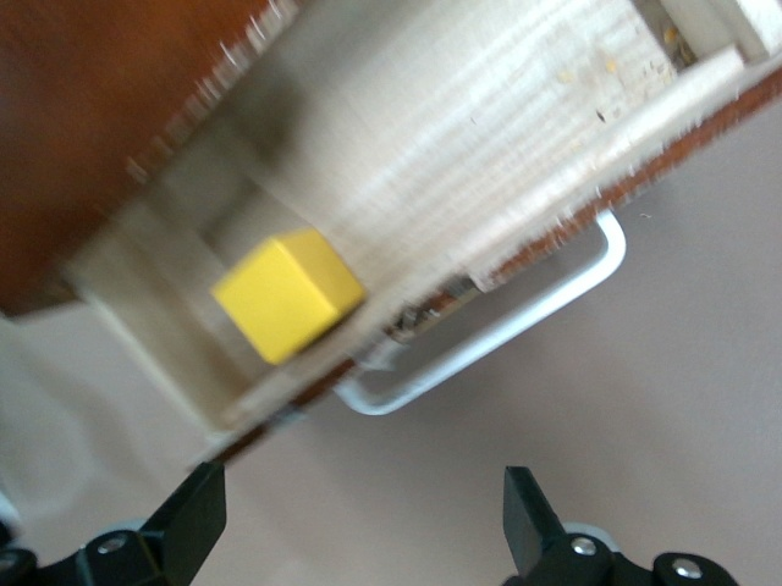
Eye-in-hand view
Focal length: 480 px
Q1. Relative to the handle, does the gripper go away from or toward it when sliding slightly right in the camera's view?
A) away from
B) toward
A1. B

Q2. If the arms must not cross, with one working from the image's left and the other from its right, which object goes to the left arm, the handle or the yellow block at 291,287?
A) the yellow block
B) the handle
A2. A

